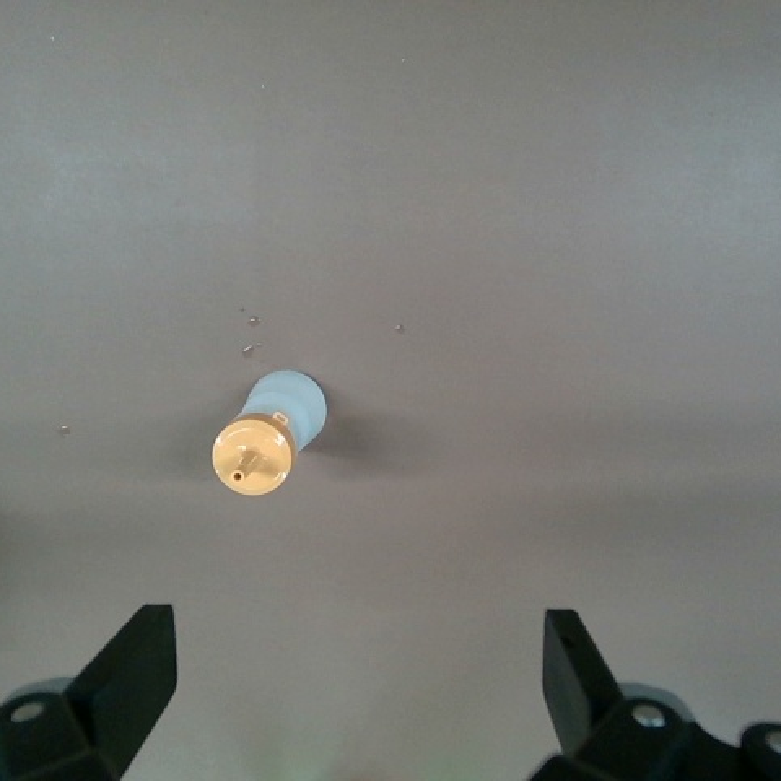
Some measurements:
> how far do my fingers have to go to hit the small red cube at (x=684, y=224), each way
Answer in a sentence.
The camera can't see the small red cube from here.
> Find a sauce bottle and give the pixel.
(x=269, y=436)
